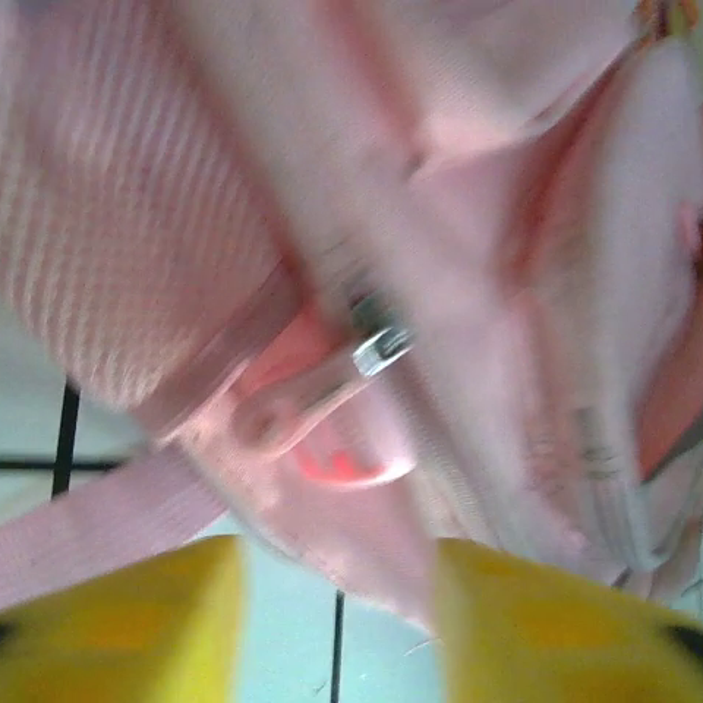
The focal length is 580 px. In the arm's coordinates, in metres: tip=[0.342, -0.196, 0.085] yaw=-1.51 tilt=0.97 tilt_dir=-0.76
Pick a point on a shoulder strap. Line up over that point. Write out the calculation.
Shoulder strap: at (9, 563)
Going straight down, the gripper lands at: (113, 518)
Gap right in the image ~ -0.025 m
Gap up in the image ~ -0.008 m
Image right, in the arm's axes = (cos(yaw), sin(yaw)) = (cos(-1.51), sin(-1.51)) = (0.061, -0.998)
Image up, in the arm's axes = (-sin(yaw), cos(yaw)) = (0.998, 0.061)
Move = gap right * image right + gap up * image up = -0.025 * (0.061, -0.998) + (-0.008) * (0.998, 0.061) = (-0.010, 0.024) m
Goal = tip + move = (0.342, -0.196) + (-0.010, 0.024) = (0.332, -0.172) m
Distance to move = sqrt((-0.010)**2 + 0.024**2) = 0.026 m
Already lined up (within 0.02 m)? 0.026 >= 0.02, so no
